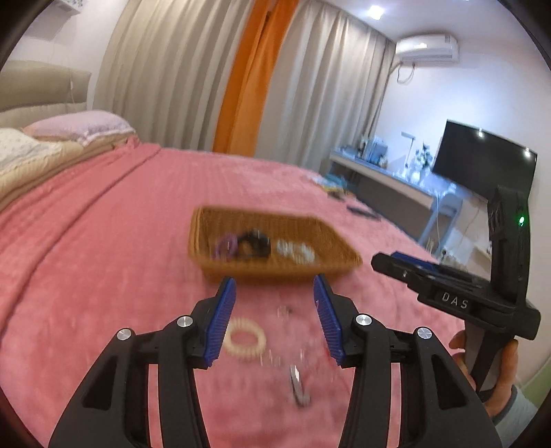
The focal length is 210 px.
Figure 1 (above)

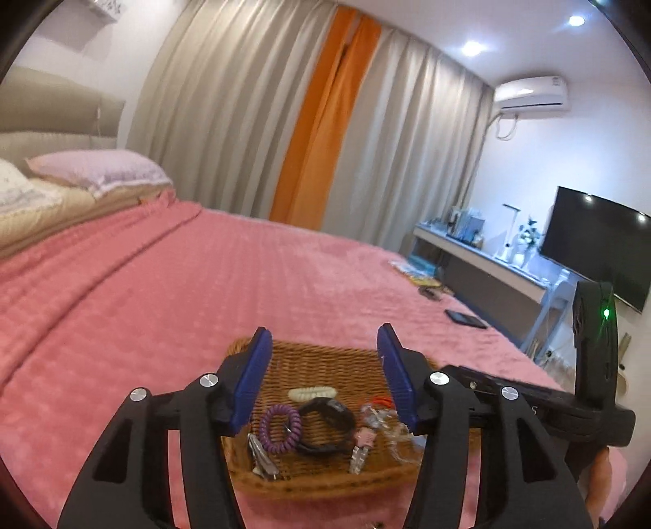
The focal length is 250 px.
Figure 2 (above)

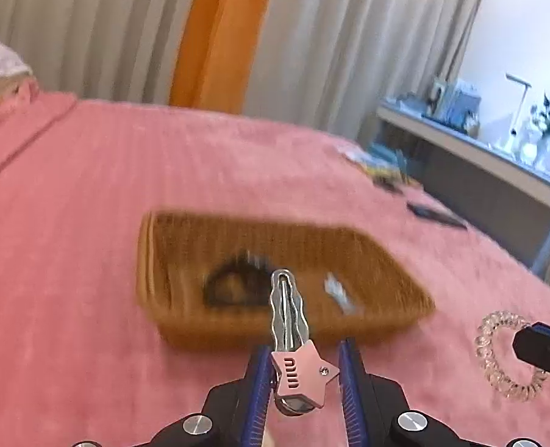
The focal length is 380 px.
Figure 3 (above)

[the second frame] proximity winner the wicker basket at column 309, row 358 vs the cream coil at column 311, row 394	the cream coil
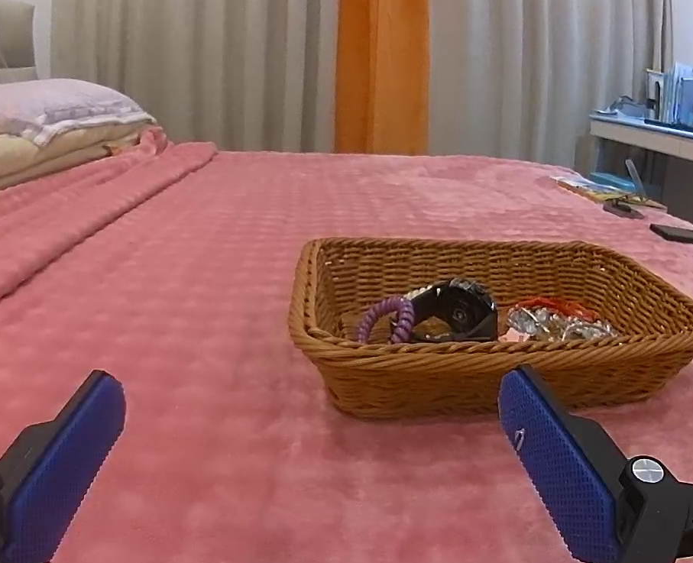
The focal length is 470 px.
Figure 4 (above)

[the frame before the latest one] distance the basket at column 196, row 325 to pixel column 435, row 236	0.6 m
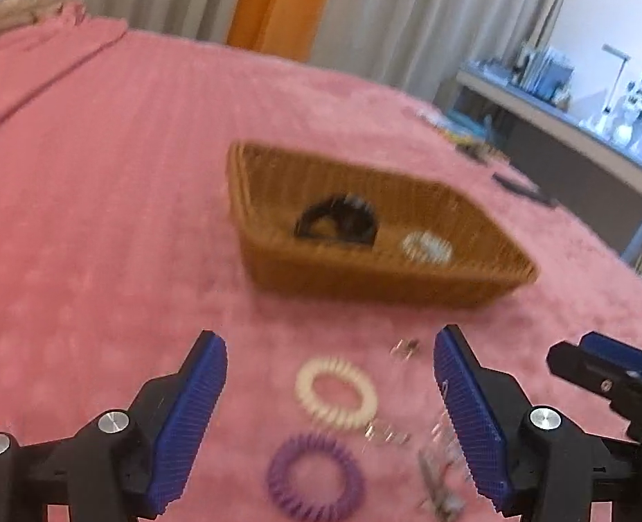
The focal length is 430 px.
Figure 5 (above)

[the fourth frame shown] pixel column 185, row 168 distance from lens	1.0 m
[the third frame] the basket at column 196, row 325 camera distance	0.3 m
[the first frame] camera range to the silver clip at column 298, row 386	0.2 m
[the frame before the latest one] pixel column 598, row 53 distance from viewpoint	1.9 m
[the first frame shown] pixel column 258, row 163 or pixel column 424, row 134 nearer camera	pixel column 258, row 163
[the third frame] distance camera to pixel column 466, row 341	0.4 m
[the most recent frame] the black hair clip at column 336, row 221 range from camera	0.4 m
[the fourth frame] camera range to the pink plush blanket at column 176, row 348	0.3 m
